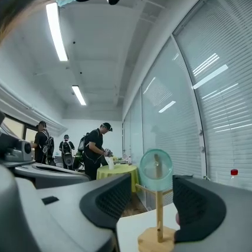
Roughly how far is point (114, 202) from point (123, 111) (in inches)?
171.30

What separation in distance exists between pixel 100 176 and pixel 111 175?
251 mm

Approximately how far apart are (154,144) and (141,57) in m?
2.036

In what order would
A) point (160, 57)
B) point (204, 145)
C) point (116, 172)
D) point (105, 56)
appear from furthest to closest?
point (105, 56), point (116, 172), point (160, 57), point (204, 145)

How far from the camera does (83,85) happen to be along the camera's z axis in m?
3.387

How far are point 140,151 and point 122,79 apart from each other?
103.35 inches

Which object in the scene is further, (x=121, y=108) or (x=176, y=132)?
(x=121, y=108)

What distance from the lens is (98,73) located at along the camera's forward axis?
9.338 feet

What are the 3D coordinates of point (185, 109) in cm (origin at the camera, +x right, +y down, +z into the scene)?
(44.4, -13.5, 57.8)

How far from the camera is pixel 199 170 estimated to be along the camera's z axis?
0.398 meters

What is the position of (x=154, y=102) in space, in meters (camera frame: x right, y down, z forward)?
(0.370, -0.325, 1.141)

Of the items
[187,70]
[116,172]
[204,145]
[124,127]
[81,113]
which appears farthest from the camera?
[81,113]

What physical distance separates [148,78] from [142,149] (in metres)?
1.219

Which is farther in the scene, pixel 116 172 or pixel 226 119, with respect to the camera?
pixel 116 172

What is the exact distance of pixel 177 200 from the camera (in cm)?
6.9

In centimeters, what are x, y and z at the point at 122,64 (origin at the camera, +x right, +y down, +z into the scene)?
(-19.7, -174.2, 231.9)

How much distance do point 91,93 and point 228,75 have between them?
4.385m

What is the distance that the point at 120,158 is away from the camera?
261.4 cm

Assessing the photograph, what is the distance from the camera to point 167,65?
0.842 meters

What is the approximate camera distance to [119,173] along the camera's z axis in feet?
4.611

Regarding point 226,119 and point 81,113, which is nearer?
point 226,119

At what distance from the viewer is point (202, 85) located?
42.4 cm

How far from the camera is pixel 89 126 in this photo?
450.1cm
